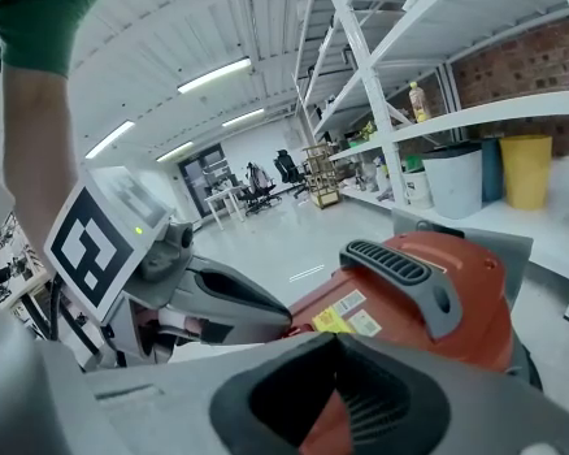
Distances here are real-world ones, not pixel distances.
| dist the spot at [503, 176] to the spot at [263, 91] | 540 cm |
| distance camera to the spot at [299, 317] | 19 cm |
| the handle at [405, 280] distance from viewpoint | 12 cm |
